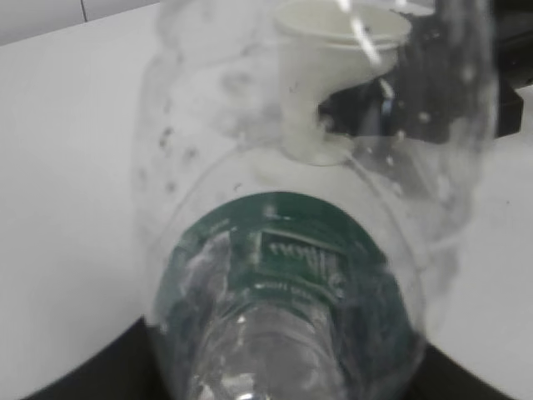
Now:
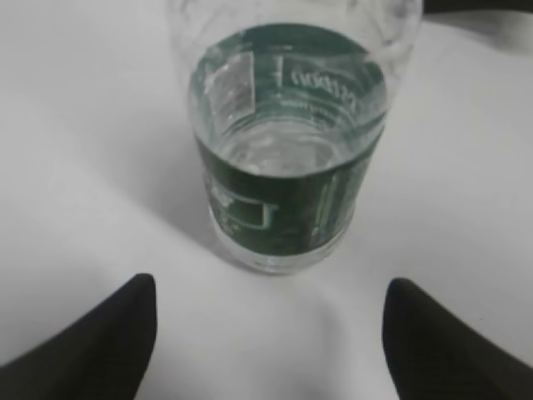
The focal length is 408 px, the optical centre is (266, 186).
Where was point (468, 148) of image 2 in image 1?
[497, 331]
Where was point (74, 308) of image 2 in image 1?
out of view
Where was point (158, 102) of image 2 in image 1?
[123, 275]
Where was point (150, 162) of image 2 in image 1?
hidden
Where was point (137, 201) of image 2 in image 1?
out of view
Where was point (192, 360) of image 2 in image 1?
out of view
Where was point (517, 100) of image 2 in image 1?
[531, 269]
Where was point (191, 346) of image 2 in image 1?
out of view
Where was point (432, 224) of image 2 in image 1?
out of view
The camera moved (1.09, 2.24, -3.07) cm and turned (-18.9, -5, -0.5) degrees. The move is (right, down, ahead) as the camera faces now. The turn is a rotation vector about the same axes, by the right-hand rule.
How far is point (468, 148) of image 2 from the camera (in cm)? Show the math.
Same point in image 1: (497, 331)
Lens distortion: small
Without the rotation = (497, 331) rotated by (18.9, 5, 0.5) degrees = (530, 197)
Shift in x = 530 - 468 = 62 px
Pixels from centre = 530 - 266 = 264 px
Depth = (focal length * move right - pixels from centre * move ahead) / shift = (408 * 1.09 - 264 * (-3.07)) / 62 = (444.72 - (-810.48)) / 62 = 1255.2 / 62 = 20.2 cm
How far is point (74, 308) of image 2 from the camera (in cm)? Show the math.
Same point in image 1: out of view, so can't triangulate
Estimated depth: about 15.9 cm
